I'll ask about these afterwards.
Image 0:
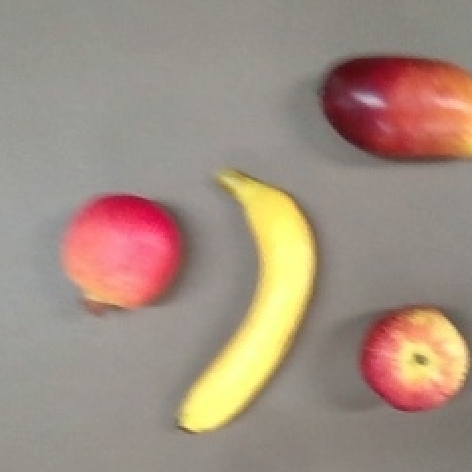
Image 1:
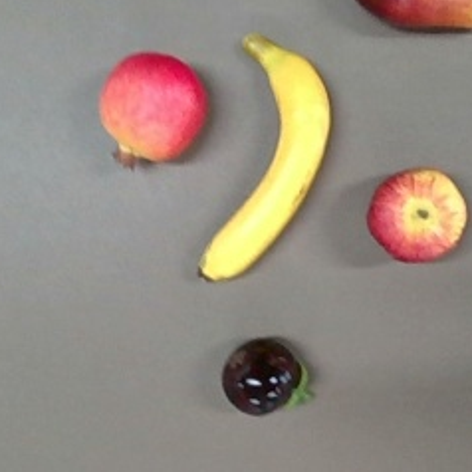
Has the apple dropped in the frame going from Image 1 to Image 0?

yes

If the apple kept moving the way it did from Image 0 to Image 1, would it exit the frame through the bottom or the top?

the top

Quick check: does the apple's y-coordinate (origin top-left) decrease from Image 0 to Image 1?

yes

